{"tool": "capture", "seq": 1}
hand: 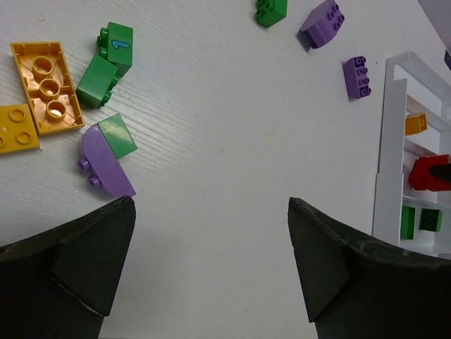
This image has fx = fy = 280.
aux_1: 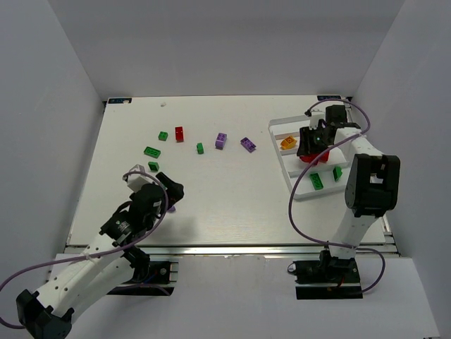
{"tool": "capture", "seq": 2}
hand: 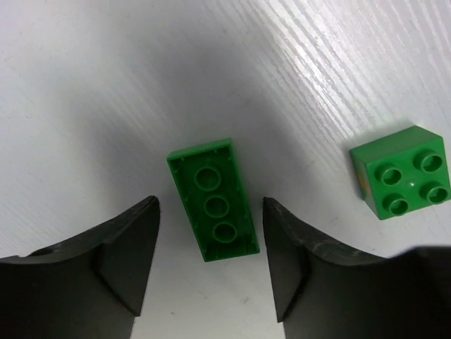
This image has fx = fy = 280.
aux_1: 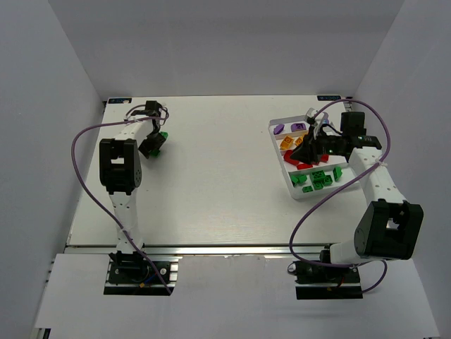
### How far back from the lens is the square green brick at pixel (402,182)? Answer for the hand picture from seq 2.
5in from the camera.

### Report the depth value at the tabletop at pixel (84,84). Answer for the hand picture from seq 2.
That's 5in.

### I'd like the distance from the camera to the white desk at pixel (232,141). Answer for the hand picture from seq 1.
Close to 13in.

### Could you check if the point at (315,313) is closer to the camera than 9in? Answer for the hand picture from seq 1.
Yes

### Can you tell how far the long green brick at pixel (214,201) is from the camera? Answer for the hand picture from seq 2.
Its depth is about 6in.

